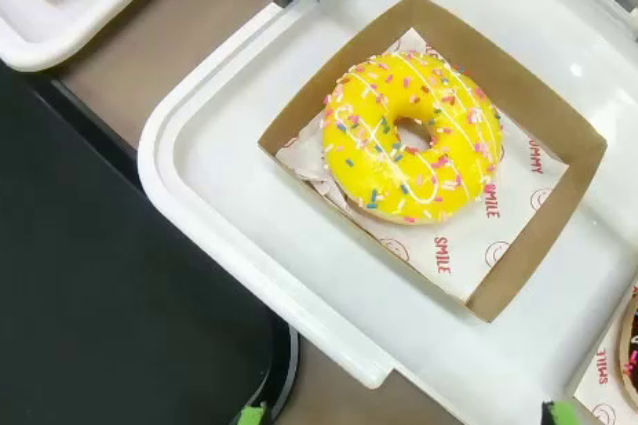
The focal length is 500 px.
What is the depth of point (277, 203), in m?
0.253
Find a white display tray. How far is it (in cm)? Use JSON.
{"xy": [367, 312], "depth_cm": 25.0}
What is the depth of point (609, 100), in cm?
29.9
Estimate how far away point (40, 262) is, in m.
0.235
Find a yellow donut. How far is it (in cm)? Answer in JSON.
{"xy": [401, 182], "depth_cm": 23.2}
